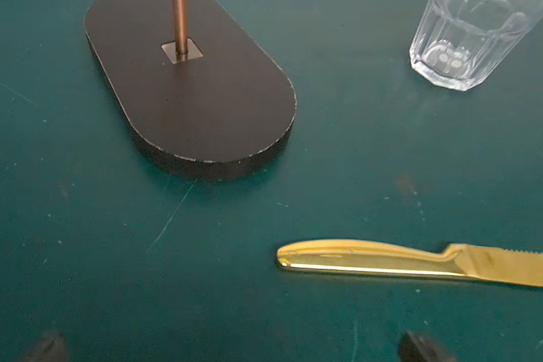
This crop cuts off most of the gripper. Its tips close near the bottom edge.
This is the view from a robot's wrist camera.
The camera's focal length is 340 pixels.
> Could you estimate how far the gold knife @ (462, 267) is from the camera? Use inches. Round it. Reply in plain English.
Looks like 7 inches.
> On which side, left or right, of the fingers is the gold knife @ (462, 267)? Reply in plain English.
Right, I think.
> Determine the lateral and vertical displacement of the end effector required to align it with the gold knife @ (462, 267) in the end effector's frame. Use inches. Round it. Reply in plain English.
It's 5 inches to the right and 2 inches down in the gripper's frame.
